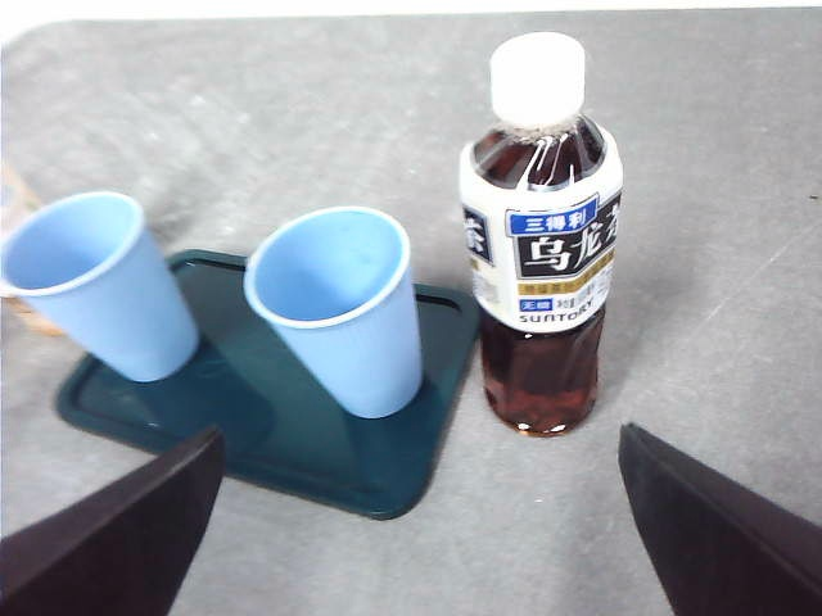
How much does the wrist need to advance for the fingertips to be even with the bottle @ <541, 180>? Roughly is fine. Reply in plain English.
Projected onto the approach axis, the distance from the fingertips to the bottle @ <541, 180> comes to 10 cm.

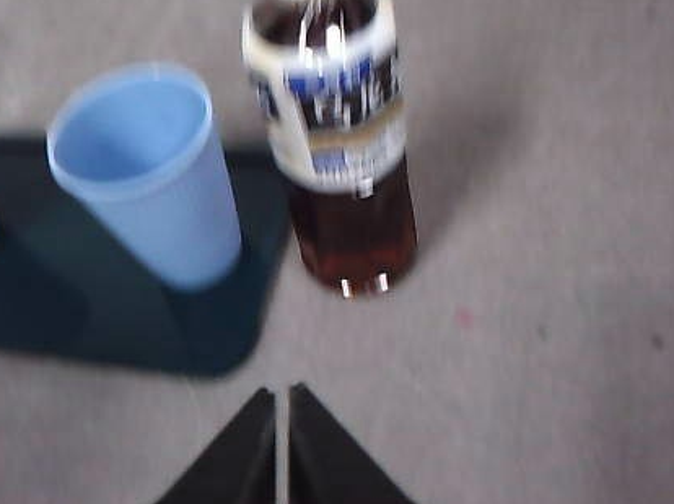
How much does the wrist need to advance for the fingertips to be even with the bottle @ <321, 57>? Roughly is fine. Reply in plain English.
Projected onto the approach axis, the distance from the fingertips to the bottle @ <321, 57> comes to 17 cm.

